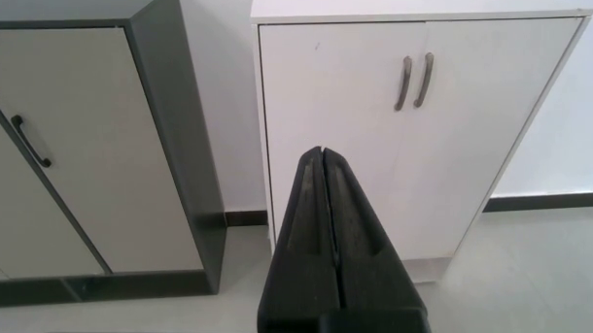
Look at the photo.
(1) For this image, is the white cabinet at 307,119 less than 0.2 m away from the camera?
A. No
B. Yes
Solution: A
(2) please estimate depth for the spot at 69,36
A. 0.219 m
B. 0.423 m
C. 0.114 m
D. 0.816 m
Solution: B
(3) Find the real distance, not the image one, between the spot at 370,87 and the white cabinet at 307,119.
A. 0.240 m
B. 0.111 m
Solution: B
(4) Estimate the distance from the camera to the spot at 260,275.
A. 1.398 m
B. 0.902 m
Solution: B
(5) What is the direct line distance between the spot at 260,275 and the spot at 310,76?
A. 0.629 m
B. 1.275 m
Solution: A
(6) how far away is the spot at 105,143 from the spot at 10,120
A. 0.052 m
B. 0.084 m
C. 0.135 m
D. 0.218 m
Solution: C
